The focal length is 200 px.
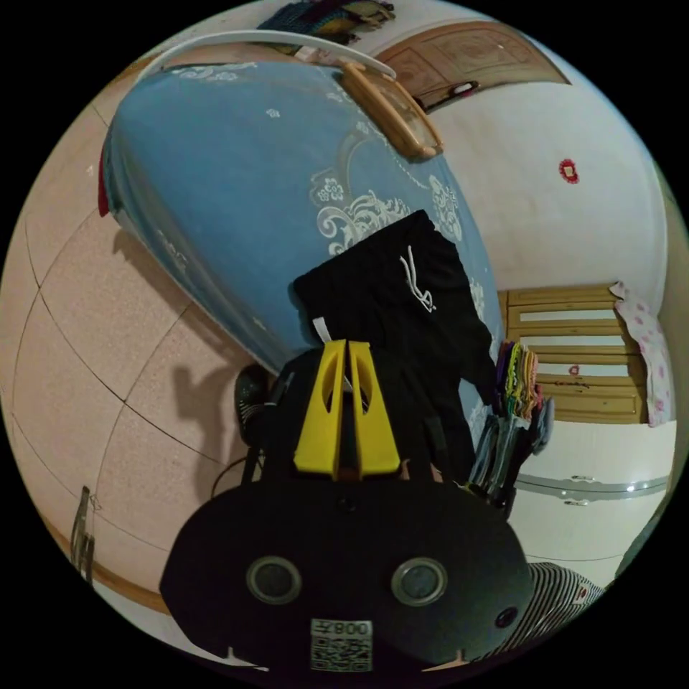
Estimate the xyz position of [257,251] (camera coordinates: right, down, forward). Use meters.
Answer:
(-0.097, -0.106, 0.189)

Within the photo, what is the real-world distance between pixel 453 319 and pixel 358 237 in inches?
12.83

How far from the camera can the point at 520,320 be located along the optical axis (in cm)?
190.1

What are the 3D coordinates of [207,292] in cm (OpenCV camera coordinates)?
(-20.9, -8.7, 25.2)

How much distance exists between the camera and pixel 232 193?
0.521 ft

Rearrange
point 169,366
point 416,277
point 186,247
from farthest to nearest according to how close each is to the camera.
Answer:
point 169,366
point 416,277
point 186,247

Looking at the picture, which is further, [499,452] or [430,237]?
[499,452]

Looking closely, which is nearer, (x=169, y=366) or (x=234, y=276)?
(x=234, y=276)

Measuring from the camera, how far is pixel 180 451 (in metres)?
0.50

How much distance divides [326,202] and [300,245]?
0.291 ft

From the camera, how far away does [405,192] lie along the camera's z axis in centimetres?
37.0

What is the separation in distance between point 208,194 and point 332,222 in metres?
0.16

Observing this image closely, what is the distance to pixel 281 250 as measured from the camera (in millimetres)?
205

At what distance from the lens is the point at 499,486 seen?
2.022ft

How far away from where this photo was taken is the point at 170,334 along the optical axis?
0.49 meters

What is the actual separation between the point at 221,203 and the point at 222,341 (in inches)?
22.07

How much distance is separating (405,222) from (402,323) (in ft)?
0.64

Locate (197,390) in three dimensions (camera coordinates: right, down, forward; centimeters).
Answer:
(-50.5, 13.2, 55.8)

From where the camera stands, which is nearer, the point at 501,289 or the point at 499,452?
the point at 499,452

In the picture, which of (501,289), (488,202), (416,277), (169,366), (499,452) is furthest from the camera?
(501,289)

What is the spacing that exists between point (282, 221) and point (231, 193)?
70 mm

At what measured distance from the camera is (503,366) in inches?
35.36

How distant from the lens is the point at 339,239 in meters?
0.25
